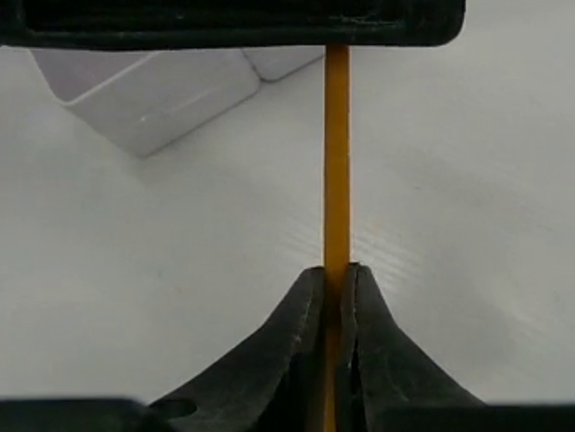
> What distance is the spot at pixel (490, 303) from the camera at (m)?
0.311
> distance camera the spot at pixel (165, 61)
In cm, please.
34.1
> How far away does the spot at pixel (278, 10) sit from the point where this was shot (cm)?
12.0
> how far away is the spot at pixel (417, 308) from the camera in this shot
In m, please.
0.321
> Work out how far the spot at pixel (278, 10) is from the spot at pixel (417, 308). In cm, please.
22.7
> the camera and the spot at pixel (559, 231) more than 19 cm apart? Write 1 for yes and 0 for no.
1
